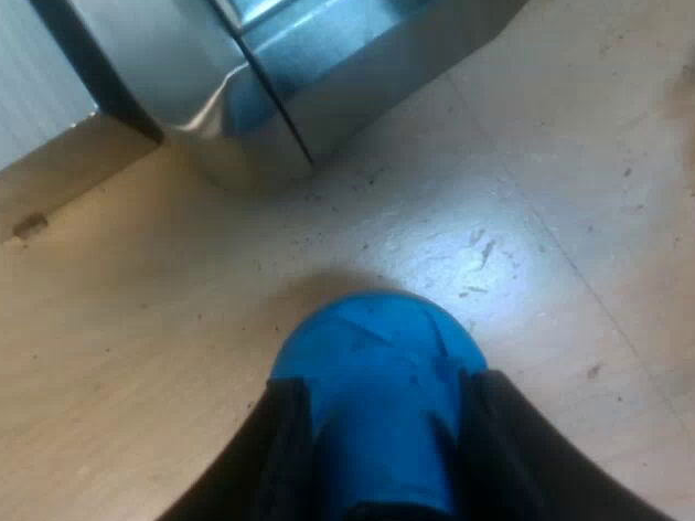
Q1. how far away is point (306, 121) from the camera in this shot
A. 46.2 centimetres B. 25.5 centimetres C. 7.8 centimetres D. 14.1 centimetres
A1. D. 14.1 centimetres

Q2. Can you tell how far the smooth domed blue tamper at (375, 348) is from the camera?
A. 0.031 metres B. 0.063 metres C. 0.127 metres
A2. C. 0.127 metres

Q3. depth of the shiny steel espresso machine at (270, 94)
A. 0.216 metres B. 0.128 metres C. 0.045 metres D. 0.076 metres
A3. B. 0.128 metres

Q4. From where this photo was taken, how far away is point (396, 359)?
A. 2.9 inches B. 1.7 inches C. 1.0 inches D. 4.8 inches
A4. D. 4.8 inches

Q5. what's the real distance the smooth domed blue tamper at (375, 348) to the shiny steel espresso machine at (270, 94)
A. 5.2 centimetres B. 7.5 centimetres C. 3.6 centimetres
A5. A. 5.2 centimetres

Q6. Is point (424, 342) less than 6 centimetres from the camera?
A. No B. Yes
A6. A. No

